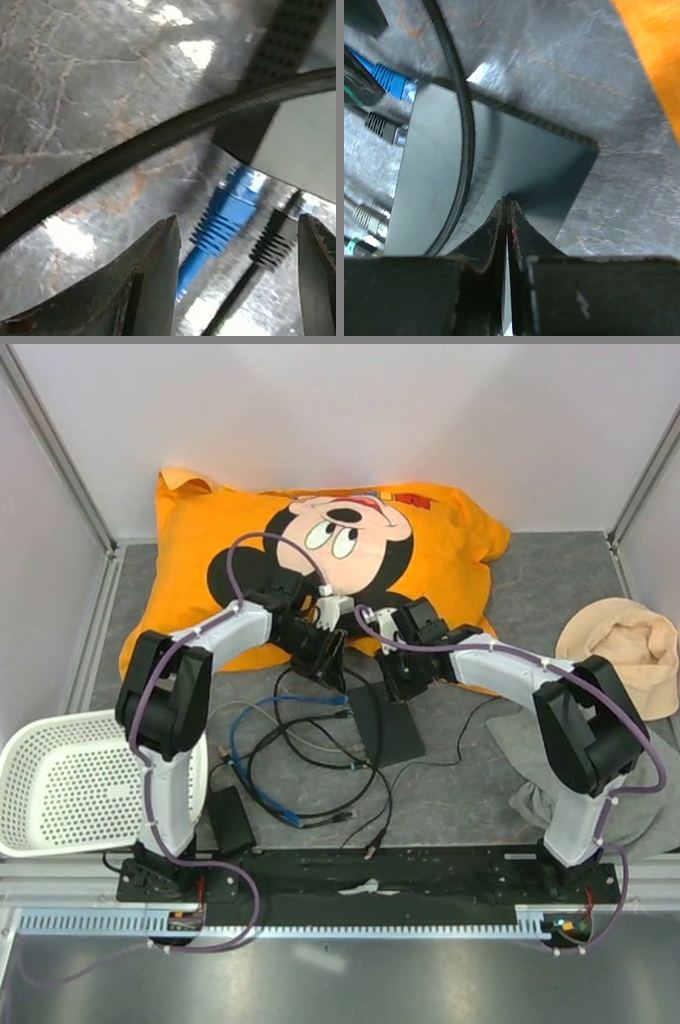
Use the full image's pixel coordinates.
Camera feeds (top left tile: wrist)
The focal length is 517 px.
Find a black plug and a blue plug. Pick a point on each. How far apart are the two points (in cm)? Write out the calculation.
Black plug: pixel (275, 235), depth ≈ 18.8 cm
Blue plug: pixel (221, 222), depth ≈ 17.1 cm
Difference across the image ≈ 2.0 cm
Depth difference = 18.8 - 17.1 = 1.7 cm
Straight-line distance = sqrt(difference across the image^2 + depth difference^2) = sqrt(2.0^2 + 1.7^2) = 2.6 cm
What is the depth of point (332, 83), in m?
0.138
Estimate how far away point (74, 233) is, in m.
0.162
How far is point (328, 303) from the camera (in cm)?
9.3
